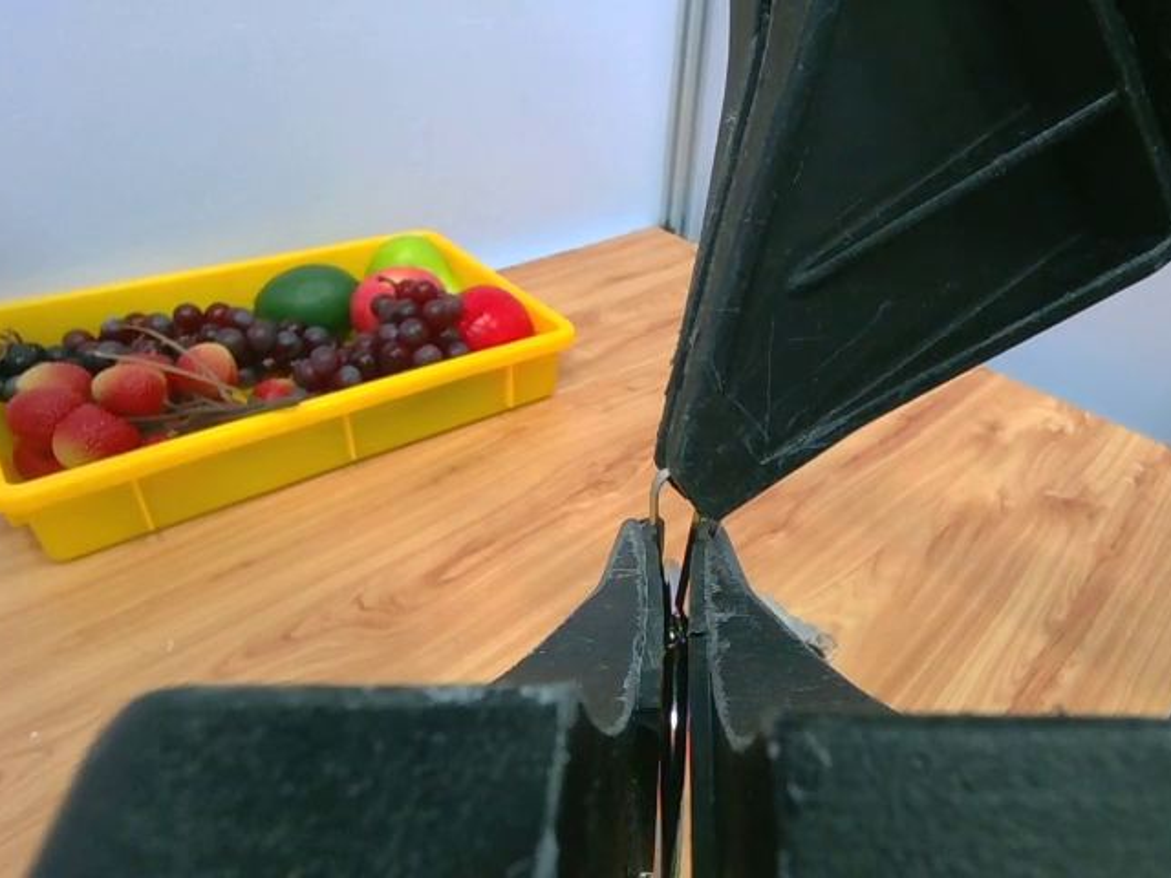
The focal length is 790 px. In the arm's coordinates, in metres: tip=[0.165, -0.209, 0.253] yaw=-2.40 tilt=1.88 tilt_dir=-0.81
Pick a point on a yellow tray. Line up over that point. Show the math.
Yellow tray: pixel (97, 503)
Spot straight below the gripper: (678, 539)
Error right in the image ≈ -0.312 m
Error up in the image ≈ 0.235 m
Image right, in the arm's axes = (cos(yaw), sin(yaw)) = (cos(-2.40), sin(-2.40)) = (-0.737, -0.675)
Image up, in the arm's axes = (-sin(yaw), cos(yaw)) = (0.675, -0.737)
Move = error right · image right + error up · image up = -0.312 · (-0.737, -0.675) + 0.235 · (0.675, -0.737) = (0.389, 0.037) m
Target = tip + move = (0.165, -0.209) + (0.389, 0.037) = (0.554, -0.172) m
Distance to move = √(0.389² + 0.037²) = 0.391 m
Lined up to begin with (within 0.02 m)? 0.391 ≥ 0.02, so no
